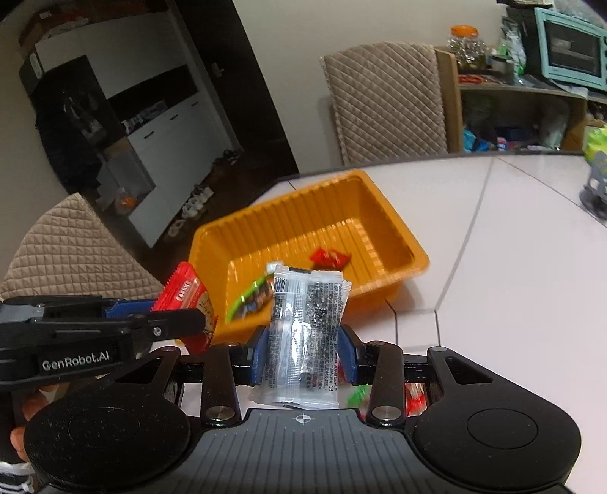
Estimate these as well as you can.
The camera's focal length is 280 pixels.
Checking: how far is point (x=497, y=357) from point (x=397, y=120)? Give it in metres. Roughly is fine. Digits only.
1.0

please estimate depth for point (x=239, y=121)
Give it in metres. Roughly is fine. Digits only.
2.9

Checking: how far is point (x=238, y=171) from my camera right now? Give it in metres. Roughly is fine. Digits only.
2.7

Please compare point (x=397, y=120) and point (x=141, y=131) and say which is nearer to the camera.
point (x=397, y=120)

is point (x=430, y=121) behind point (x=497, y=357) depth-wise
yes

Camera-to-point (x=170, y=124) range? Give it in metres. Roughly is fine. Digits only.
2.2

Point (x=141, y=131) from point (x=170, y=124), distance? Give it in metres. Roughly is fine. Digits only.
0.4

